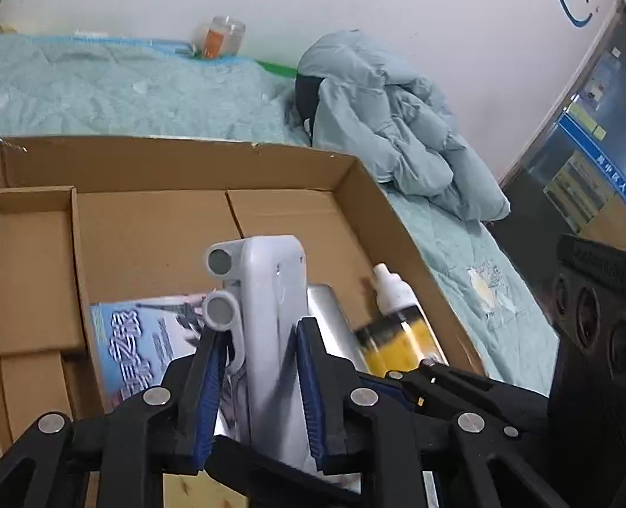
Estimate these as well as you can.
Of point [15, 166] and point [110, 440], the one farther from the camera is point [15, 166].
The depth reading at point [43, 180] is 29.0 centimetres.
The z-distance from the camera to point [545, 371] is 55.1 centimetres.
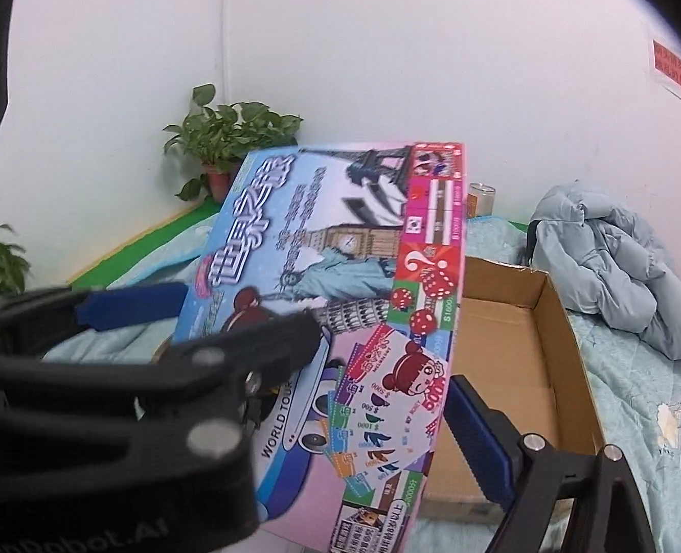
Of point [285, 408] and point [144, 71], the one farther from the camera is point [144, 71].
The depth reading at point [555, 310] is 35.7 centimetres.
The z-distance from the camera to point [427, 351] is 10.3 centimetres.
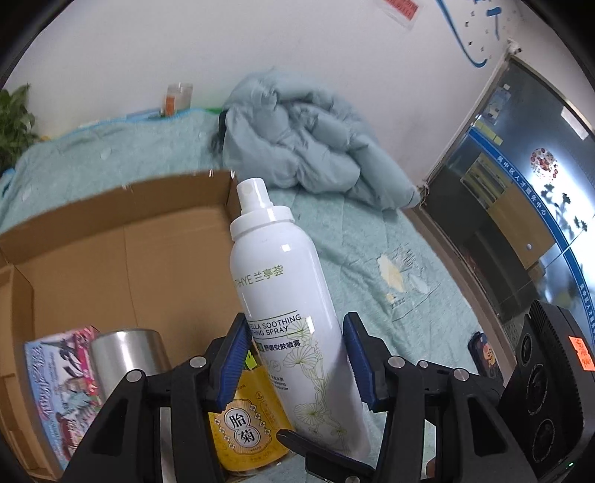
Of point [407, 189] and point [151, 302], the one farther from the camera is point [407, 189].
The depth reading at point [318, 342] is 9.8 centimetres.
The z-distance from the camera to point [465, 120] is 141.2 centimetres.
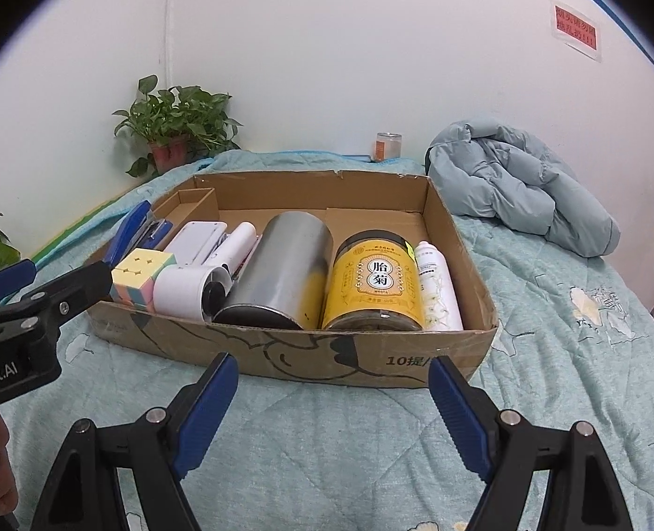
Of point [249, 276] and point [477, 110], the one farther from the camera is point [477, 110].
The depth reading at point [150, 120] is 72.8 centimetres.
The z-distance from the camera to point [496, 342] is 26.4 centimetres.
